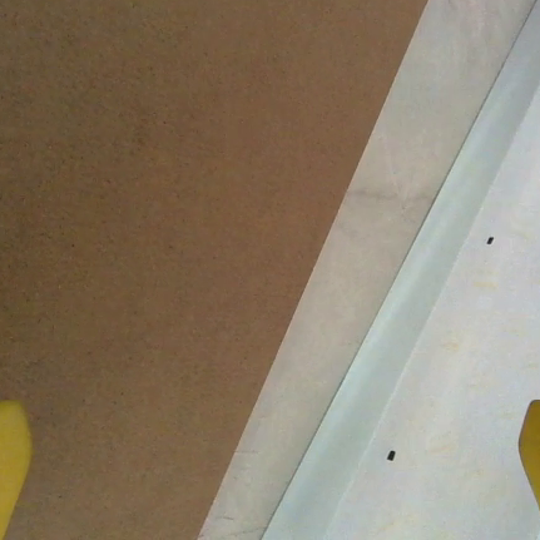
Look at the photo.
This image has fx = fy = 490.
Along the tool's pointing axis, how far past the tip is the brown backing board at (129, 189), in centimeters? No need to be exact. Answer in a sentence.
The along-axis distance from the fingertips to the brown backing board at (129, 189) works out to 6 centimeters.
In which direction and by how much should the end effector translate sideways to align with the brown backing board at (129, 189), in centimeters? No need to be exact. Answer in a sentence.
The TCP must translate sideways to align with the brown backing board at (129, 189), by 4 centimeters left.
